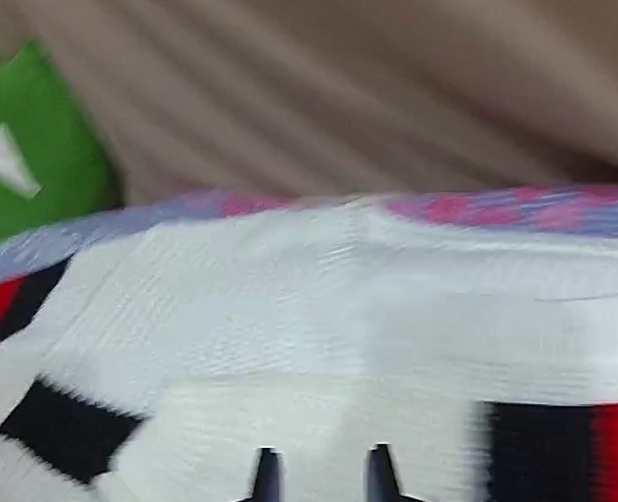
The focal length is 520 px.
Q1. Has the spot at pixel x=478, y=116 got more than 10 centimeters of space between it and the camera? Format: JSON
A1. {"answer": true}

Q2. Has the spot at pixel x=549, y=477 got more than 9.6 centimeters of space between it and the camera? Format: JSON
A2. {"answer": true}

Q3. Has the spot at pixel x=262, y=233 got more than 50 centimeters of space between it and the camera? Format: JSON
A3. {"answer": false}

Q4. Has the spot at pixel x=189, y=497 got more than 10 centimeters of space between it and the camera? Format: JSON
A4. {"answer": true}

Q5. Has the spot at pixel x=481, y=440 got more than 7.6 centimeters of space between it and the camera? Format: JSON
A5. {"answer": true}

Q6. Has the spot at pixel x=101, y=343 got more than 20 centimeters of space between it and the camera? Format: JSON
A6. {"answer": true}

